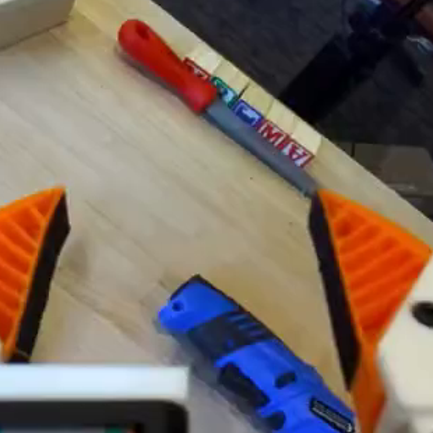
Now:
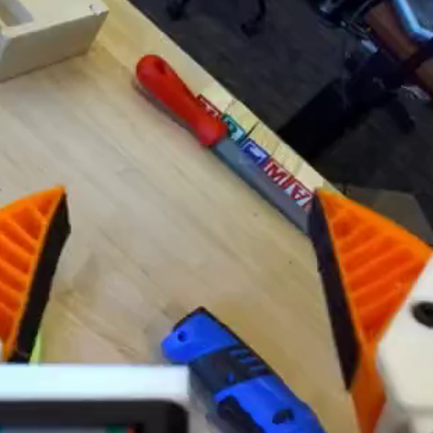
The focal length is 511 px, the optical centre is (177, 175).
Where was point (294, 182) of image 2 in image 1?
[290, 141]
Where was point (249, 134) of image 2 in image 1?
[240, 96]
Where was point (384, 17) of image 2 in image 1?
out of view
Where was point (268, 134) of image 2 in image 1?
[261, 94]
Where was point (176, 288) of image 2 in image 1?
[172, 258]
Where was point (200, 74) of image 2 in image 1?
[187, 37]
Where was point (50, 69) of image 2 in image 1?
[28, 42]
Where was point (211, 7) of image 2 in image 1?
out of view
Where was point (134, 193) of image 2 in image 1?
[123, 164]
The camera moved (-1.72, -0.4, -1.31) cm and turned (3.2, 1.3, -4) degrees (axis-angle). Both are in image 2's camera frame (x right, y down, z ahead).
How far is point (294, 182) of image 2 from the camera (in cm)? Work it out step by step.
Match in image 1: (290, 141)
Lens distortion: small
Corrected for the turn = (290, 141) rotated by (-3.2, -1.3, 4) degrees = (279, 177)
Shift in x = 279 - 294 = -15 px
Pixels from centre = 279 - 177 = 102 px
Depth = (focal length * move right - pixels from centre * move ahead) / shift = (511 * (-1.72) - 102 * (-1.31)) / (-15) = (-878.92 - (-133.62)) / (-15) = -745.3 / (-15) = 49.7 cm
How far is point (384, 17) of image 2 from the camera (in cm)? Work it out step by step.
Match in image 1: out of view, so can't triangulate
Depth: about 125.2 cm
